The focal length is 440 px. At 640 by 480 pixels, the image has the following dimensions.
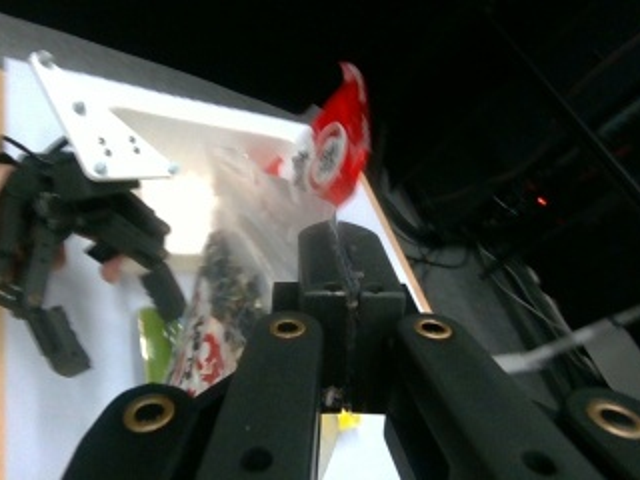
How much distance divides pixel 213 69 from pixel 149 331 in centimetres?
136.3

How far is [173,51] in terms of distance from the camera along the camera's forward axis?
1.445m

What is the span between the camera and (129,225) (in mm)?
289

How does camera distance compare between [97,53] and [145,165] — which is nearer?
[145,165]

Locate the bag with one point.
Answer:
(231, 291)

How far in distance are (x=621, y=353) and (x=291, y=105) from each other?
4.871ft

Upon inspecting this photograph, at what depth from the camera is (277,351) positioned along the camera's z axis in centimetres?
6.5

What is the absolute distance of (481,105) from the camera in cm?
145.7

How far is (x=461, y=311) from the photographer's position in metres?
1.788

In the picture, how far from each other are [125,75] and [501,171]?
135.4cm

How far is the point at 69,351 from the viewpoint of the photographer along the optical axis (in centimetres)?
22.7

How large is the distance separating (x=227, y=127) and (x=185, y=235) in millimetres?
127

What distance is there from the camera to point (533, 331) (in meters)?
1.986

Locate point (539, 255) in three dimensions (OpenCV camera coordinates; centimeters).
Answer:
(109.7, 7.6, 225.7)

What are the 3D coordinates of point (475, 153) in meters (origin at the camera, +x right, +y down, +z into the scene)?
(0.553, -0.312, 1.596)

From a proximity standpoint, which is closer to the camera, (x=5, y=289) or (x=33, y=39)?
(x=5, y=289)

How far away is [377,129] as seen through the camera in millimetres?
1738

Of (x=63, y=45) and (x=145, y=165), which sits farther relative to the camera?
(x=63, y=45)
